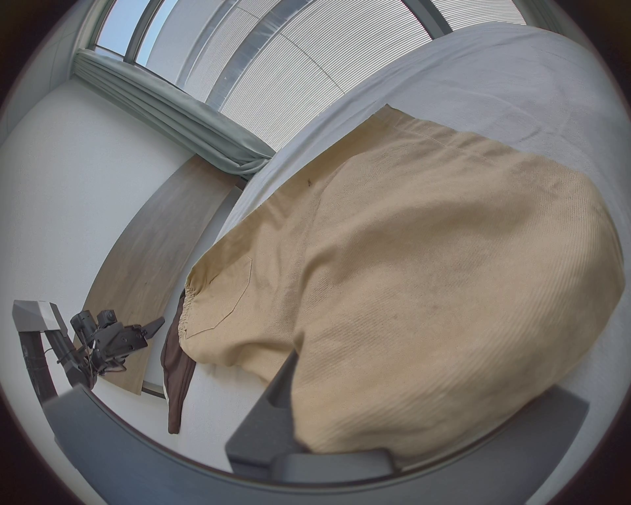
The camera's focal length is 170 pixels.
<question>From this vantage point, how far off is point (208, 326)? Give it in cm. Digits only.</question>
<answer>22.2</answer>
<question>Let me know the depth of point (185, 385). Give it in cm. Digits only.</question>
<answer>24.8</answer>
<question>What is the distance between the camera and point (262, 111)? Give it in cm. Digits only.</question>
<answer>87.3</answer>
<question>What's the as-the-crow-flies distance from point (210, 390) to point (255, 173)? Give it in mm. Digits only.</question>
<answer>1244</answer>
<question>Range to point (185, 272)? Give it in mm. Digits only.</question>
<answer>760</answer>
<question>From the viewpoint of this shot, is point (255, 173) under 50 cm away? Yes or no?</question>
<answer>no</answer>
